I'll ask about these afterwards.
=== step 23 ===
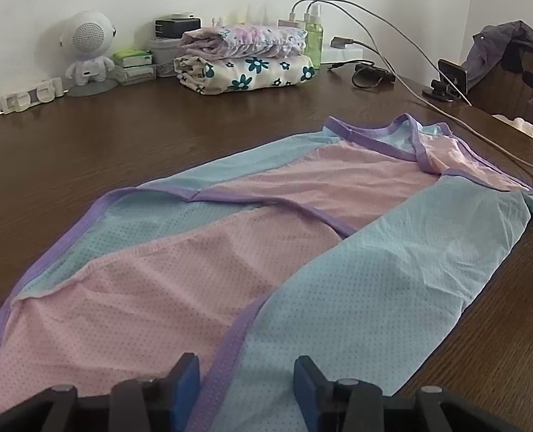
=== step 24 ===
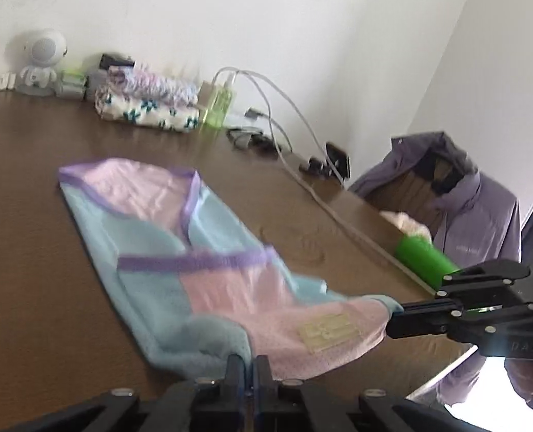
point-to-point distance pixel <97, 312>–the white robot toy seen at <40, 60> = 0.613 m
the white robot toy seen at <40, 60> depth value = 0.590 m
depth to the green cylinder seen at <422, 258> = 0.517 m
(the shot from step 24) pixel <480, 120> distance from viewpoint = 1.270 m
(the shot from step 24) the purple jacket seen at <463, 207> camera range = 0.952 m
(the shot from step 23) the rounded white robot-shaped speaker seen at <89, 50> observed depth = 0.491 m
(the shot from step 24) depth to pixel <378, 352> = 0.298 m
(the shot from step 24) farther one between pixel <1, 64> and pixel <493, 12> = pixel <493, 12>
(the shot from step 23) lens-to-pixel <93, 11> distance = 0.482 m
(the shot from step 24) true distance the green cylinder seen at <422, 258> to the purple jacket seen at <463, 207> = 0.545 m
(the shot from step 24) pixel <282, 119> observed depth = 1.100 m
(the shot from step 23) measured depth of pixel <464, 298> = 0.204 m
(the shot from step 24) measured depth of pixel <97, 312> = 0.215 m
